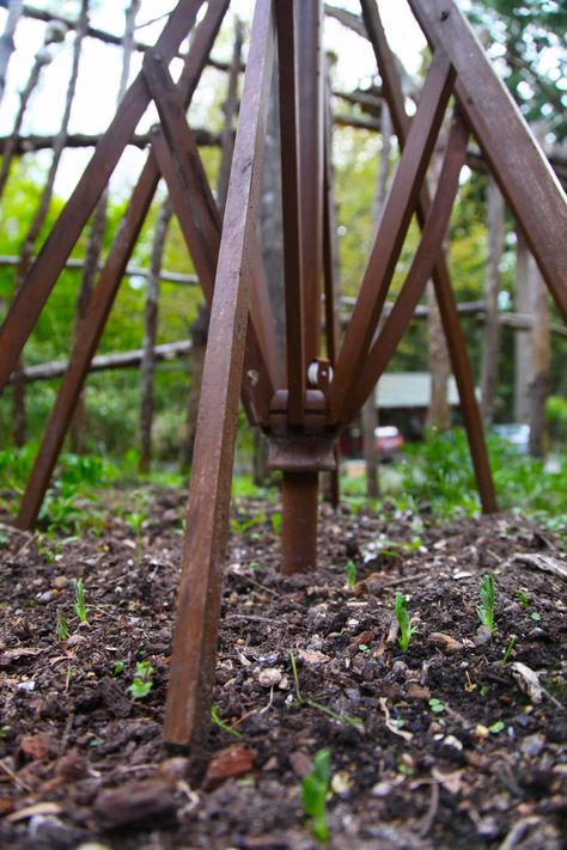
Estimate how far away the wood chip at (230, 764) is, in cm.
38.2
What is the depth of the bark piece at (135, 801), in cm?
33.7
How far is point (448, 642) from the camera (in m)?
0.54
